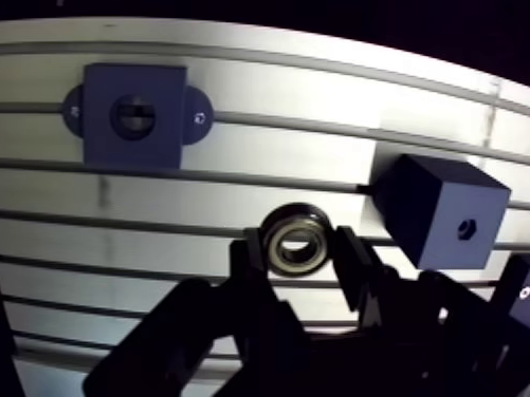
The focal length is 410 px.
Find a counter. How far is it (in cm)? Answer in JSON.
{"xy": [236, 158], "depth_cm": 32.5}
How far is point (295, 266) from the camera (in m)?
0.18
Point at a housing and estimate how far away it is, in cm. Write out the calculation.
Location: (114, 143)
Edges: (137, 64), (137, 168)
Apparent span = 168 - 64 = 104 px
True span ≈ 7.7 cm
Depth = focal length × true span / apparent span = 410 × 7.7 / 104 = 30.4 cm
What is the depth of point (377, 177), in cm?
33.5
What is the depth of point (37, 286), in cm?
37.0
